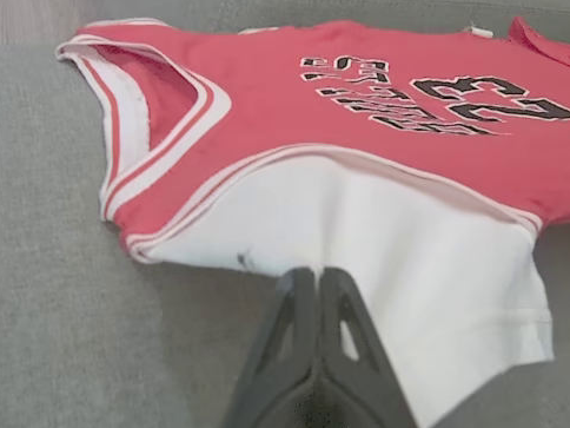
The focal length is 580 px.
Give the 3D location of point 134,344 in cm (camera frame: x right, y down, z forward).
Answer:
(-5.5, 4.8, 21.0)

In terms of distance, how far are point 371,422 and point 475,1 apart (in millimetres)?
628

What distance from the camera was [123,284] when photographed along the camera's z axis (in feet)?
0.744

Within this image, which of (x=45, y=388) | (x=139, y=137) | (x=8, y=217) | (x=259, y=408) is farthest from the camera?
(x=139, y=137)

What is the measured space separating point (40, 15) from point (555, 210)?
0.962 m

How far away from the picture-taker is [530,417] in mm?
224

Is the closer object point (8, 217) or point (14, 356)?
point (14, 356)

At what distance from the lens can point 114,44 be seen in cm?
33.9

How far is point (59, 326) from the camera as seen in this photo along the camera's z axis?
0.210 metres

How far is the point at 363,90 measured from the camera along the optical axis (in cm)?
32.6

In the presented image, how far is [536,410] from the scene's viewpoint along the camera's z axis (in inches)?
8.94

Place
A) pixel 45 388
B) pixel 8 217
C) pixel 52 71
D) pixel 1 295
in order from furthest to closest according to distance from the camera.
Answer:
pixel 52 71, pixel 8 217, pixel 1 295, pixel 45 388

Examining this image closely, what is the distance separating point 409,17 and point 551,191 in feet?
1.291

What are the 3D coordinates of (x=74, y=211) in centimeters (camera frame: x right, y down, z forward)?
(-8.9, -0.1, 24.8)

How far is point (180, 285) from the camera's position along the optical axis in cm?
23.1

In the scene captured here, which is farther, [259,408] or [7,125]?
[7,125]

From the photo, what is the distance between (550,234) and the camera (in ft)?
0.978

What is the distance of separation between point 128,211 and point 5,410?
84mm

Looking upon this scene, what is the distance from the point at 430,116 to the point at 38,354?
8.54 inches

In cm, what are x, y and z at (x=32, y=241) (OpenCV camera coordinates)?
(-10.1, 1.1, 23.4)

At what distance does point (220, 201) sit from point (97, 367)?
7.5 centimetres

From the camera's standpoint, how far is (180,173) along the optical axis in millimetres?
234

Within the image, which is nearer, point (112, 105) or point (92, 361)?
point (92, 361)
